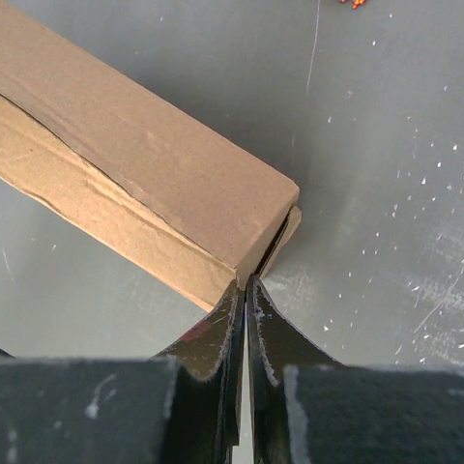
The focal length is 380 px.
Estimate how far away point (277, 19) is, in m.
0.227
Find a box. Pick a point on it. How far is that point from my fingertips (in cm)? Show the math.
Where the fingertips would meet: at (247, 286), depth ≈ 14.9 cm
Box: at (202, 215), depth ≈ 12.8 cm
Forward = object depth - fingertip depth = 12.8 - 14.9 = -2.1 cm
Right of the fingertips ≈ -1.5 cm
Down from the fingertips ≈ -2.7 cm
Straight-line distance = sqrt(forward^2 + right^2 + down^2) = sqrt((-2.1)^2 + (-1.5)^2 + (-2.7)^2) = 3.7 cm
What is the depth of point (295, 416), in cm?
3.2
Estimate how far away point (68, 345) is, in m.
0.289
